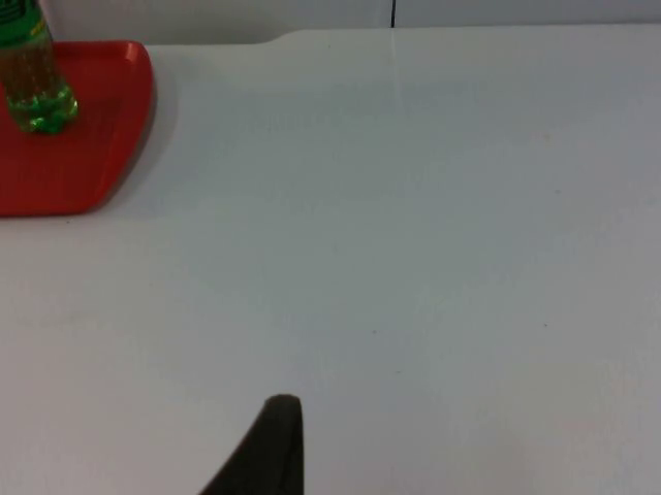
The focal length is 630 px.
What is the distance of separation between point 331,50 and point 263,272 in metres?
0.324

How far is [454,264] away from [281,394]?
0.176m

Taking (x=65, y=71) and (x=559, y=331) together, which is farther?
(x=65, y=71)

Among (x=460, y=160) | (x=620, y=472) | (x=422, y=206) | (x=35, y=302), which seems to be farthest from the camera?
(x=460, y=160)

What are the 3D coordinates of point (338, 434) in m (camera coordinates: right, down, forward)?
(0.006, 0.111, 0.412)

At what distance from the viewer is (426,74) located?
2.204ft

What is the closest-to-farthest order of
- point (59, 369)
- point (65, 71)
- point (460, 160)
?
point (59, 369) → point (460, 160) → point (65, 71)

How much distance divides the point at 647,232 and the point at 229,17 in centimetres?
49.2

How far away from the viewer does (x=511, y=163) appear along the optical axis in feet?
1.905

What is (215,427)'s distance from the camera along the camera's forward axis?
41.6 cm

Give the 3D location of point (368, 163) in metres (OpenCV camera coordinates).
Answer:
(0.036, -0.095, 0.582)

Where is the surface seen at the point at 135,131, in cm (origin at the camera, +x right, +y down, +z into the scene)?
(-18.1, -12.6, 59.4)

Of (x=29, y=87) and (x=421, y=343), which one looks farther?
(x=29, y=87)

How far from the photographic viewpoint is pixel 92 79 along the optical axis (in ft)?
2.171

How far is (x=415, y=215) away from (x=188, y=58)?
0.334 m

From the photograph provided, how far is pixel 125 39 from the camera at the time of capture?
737mm

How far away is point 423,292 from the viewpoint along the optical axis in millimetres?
485

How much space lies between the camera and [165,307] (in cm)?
47.9

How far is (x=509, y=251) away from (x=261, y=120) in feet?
0.904

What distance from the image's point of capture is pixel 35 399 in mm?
431

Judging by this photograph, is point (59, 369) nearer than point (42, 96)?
Yes

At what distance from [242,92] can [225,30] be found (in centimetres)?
12.2

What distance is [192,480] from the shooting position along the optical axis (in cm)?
39.5
